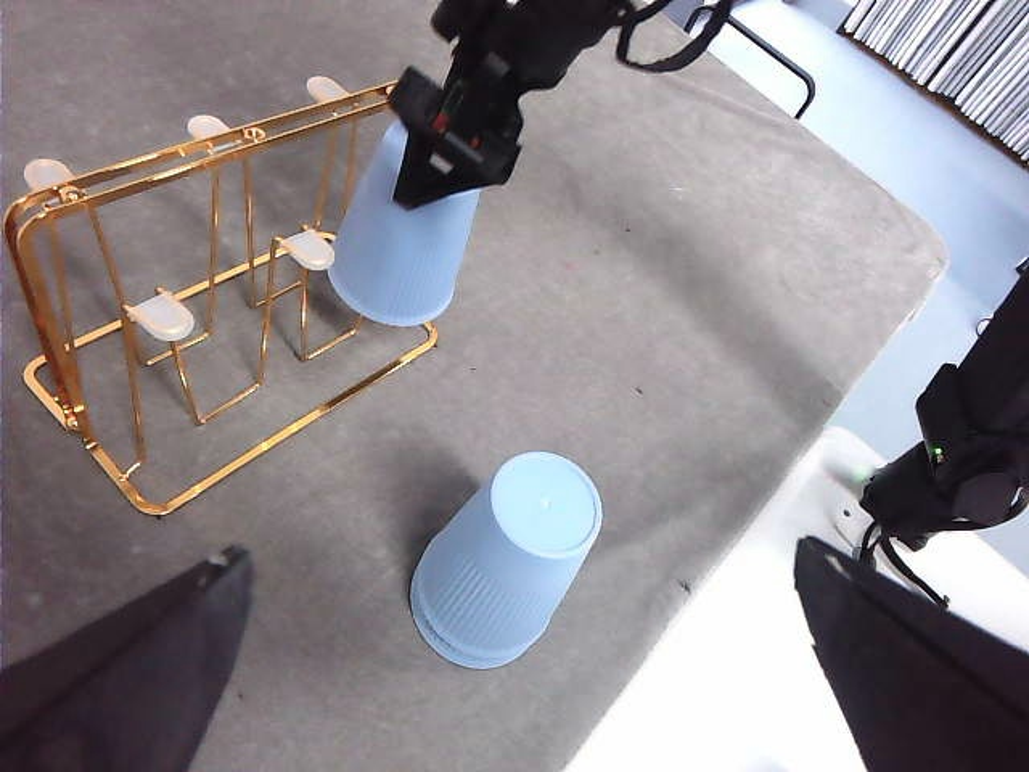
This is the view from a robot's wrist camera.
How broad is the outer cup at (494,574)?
2.8 in
